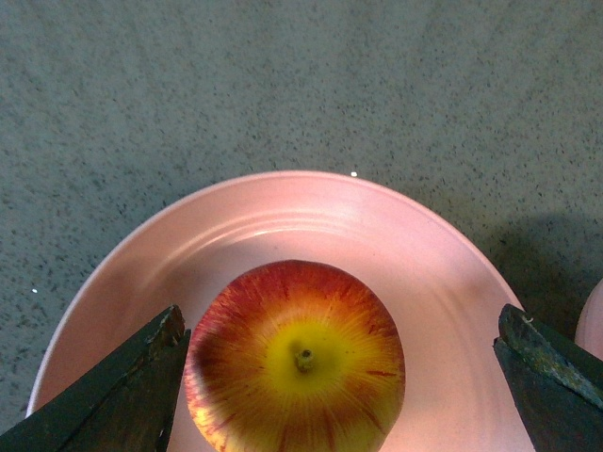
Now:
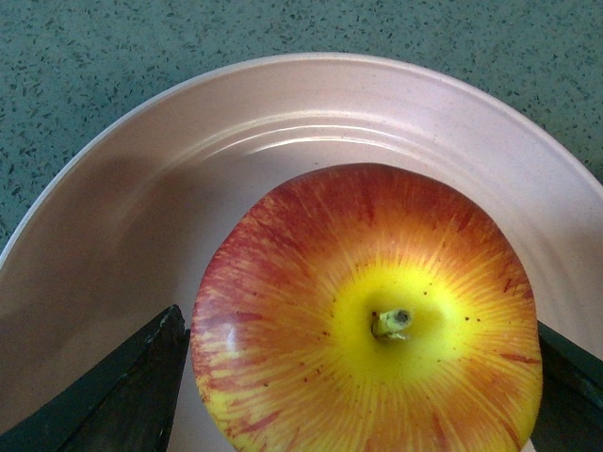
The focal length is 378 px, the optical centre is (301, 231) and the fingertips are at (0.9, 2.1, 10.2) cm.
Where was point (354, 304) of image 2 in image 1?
[281, 349]
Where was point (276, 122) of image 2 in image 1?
[244, 221]
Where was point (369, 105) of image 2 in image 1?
[311, 203]
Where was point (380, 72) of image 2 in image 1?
[314, 181]
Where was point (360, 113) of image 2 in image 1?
[304, 209]
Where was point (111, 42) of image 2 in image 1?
[120, 169]
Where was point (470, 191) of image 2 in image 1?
[393, 258]
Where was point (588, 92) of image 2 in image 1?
[481, 172]
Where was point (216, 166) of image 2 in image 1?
[202, 256]
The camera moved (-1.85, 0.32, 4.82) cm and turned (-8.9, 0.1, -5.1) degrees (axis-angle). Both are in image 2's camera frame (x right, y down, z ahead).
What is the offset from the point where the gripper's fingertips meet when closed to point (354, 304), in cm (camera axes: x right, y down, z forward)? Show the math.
In image 1: (281, 349)
Lens distortion: small
With the camera's turn undone = (281, 349) rotated by (8.9, -0.1, 5.1) degrees = (274, 285)
Parallax in x = 274 - 354 = -80 px
Pixels from centre = 274 - 301 = -27 px
Depth = (focal length × move right - pixels from centre × move ahead) / parallax = (378 × (-1.85) - (-27) × 4.82) / (-80) = (-699.3 - (-130.14)) / (-80) = -569.16 / (-80) = 7.1 cm
Right of the camera = (x - centre x) × depth / focal length = (354 - 301) × 7.1 / 378 = 1.0 cm
Down from the camera = (y - centre y) × depth / focal length = (304 - 231) × 7.1 / 378 = 1.4 cm
From the fingertips = (right, down, depth) - fingertips = (1.0, 1.4, 7.1) - (0.9, 2.1, 10.2) = (0.1, -0.7, -3.1) cm
Between the fingers? no
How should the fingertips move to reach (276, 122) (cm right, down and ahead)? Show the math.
In image 1: (244, 221)
Lens distortion: small
With the camera's turn undone = (244, 221) rotated by (8.9, -0.1, 5.1) degrees = (246, 156)
Parallax in y = 156 - 122 = 34 px
Pixels from centre = 156 - 231 = -75 px
Depth = (focal length × move down - pixels from centre × move ahead) / parallax = (378 × 0.32 - (-75) × 4.82) / 34 = (120.96 - (-361.5)) / 34 = 482.46 / 34 = 14.2 cm
Right of the camera = (x - centre x) × depth / focal length = (276 - 301) × 14.2 / 378 = -0.9 cm
Down from the camera = (y - centre y) × depth / focal length = (122 - 231) × 14.2 / 378 = -4.1 cm
From the fingertips = (right, down, depth) - fingertips = (-0.9, -4.1, 14.2) - (0.9, 2.1, 10.2) = (-1.8, -6.2, 4.0) cm
Between the fingers? no
